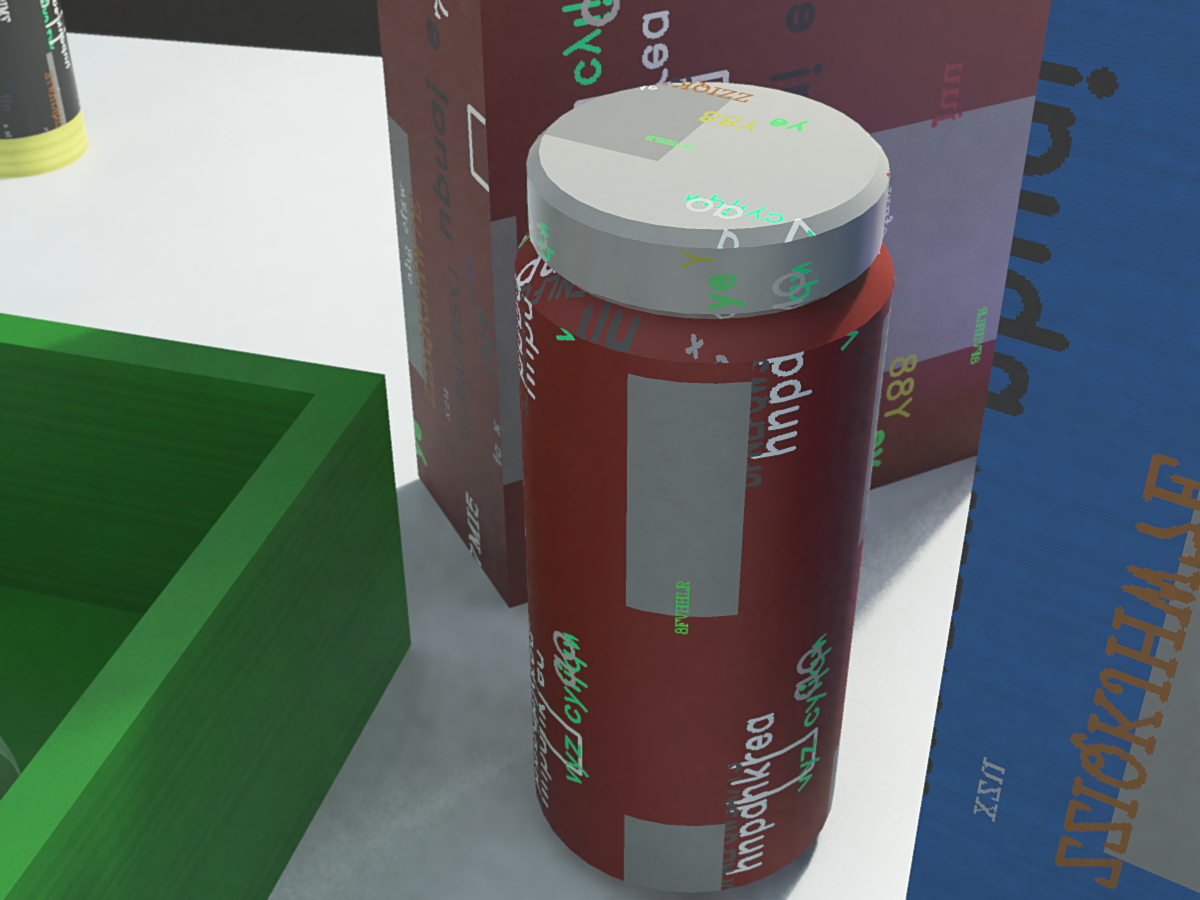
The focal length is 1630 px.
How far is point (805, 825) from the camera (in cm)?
31.6
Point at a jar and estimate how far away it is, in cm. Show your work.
Location: (697, 469)
Opposite edges: (523, 487), (869, 487)
Size in the image = 869 - 523 = 346 px
Actual size ≈ 5.9 cm
Depth = focal length · actual size / size in the image = 1630 · 5.9 / 346 = 27.8 cm
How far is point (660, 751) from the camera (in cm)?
29.1
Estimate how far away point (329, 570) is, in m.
0.323
